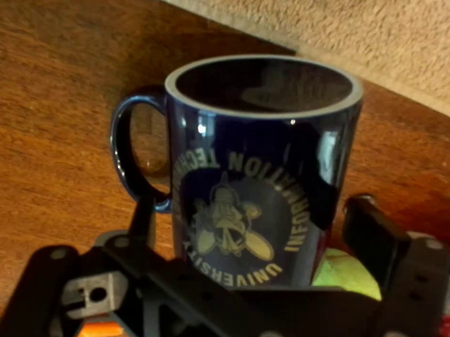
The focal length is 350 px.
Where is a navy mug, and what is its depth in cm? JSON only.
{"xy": [261, 109], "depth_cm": 12.4}
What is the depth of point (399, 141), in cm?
21.3
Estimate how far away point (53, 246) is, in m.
0.108
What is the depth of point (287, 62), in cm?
16.1
